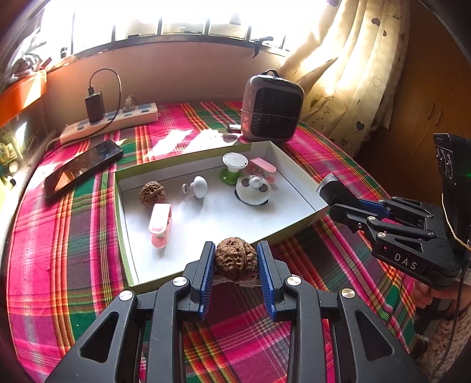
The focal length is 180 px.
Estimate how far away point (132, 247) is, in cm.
16.1
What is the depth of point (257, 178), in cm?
22.5
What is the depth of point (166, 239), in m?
0.17
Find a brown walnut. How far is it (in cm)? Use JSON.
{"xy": [236, 259], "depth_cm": 10.2}
